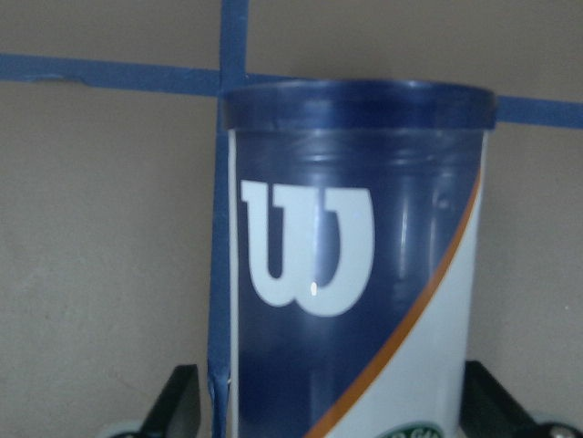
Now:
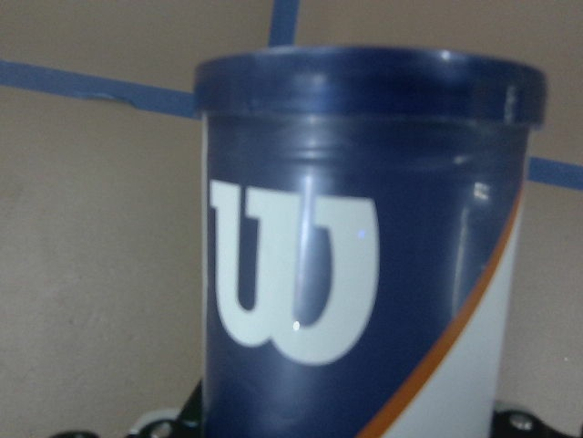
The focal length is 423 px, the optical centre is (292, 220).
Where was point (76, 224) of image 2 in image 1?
[40, 214]
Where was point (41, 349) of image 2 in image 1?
[20, 347]
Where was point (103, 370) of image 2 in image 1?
[86, 364]
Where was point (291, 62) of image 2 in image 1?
moved
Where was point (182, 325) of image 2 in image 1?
[162, 309]
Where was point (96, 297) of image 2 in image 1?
[69, 289]
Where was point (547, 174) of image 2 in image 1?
[528, 114]
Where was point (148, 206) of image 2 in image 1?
[112, 189]
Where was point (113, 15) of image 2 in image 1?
out of view
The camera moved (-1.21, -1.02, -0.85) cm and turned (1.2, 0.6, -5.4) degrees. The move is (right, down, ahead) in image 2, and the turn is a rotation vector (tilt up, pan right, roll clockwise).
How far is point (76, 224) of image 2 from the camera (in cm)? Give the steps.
Same point in image 1: (40, 214)
Lens distortion: small
Without the rotation = (40, 214) rotated by (-1.2, -0.6, 5.4) degrees = (35, 199)
Parallax in x = 35 − 76 = -41 px
Pixels from centre = 35 − 292 = -257 px
Depth = (focal length × move right − pixels from centre × move ahead) / parallax = (423 × (-1.21) − (-257) × (-0.85)) / (-41) = (-511.83 − 218.45) / (-41) = -730.28 / (-41) = 17.8 cm
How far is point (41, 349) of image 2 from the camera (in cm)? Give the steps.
Same point in image 1: (20, 347)
Lens distortion: small
Without the rotation = (20, 347) rotated by (-1.2, -0.6, 5.4) degrees = (1, 331)
Parallax in x = 1 − 41 = -40 px
Pixels from centre = 1 − 292 = -291 px
Depth = (focal length × move right − pixels from centre × move ahead) / parallax = (423 × (-1.21) − (-291) × (-0.85)) / (-40) = (-511.83 − 247.35) / (-40) = -759.18 / (-40) = 19.0 cm
